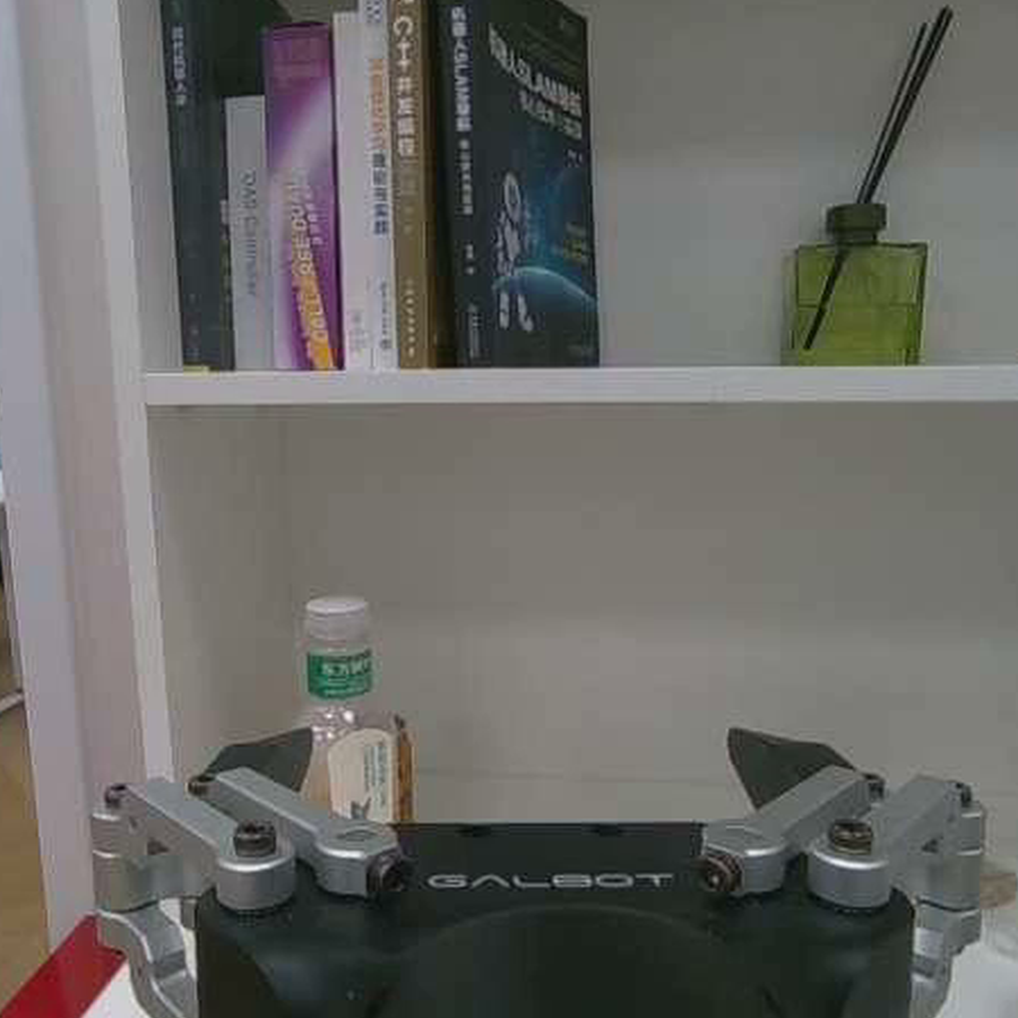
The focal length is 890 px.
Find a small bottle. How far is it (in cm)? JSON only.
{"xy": [858, 281], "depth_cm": 63.8}
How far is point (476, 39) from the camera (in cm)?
50.3
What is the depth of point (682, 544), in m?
0.726
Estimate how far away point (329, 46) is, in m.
0.523
